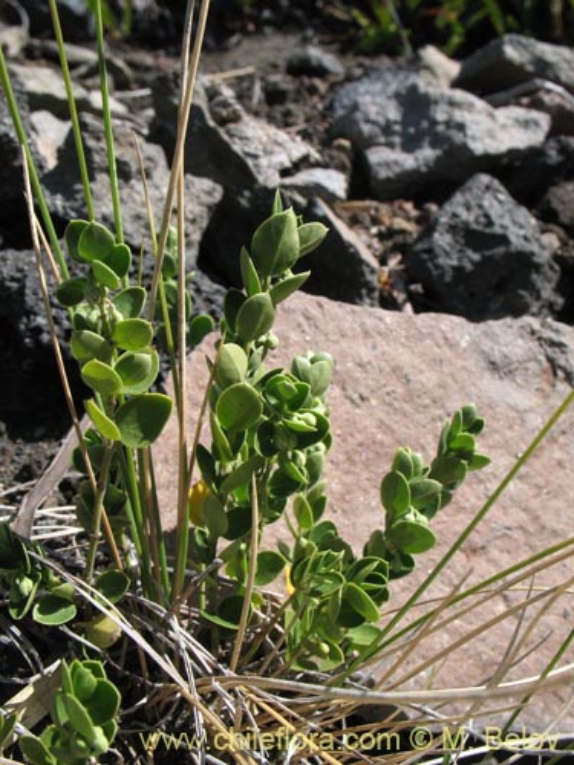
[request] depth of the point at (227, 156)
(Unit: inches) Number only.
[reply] 29.9
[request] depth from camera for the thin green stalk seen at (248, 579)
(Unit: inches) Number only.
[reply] 17.8
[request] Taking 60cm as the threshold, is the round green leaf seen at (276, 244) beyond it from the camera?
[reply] Nope.
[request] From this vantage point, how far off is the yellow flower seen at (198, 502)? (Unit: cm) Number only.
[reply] 51.3
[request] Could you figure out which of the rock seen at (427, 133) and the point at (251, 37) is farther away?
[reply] point at (251, 37)
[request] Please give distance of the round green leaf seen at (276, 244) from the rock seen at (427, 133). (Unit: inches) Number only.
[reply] 16.3
